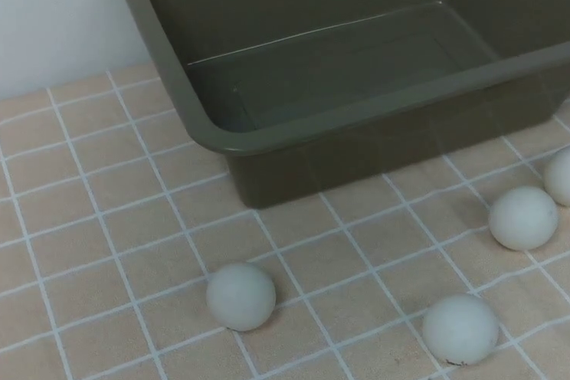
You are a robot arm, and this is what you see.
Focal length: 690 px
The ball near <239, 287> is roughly 0.04 metres across.
